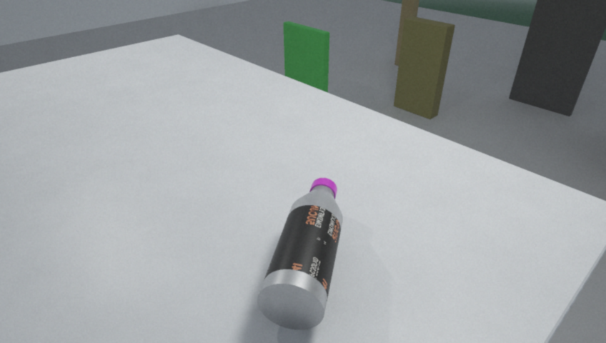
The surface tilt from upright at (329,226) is 46°.
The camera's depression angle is 34°.
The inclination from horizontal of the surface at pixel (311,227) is 8°.
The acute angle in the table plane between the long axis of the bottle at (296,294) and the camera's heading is 12°.
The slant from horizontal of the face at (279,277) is 21°.
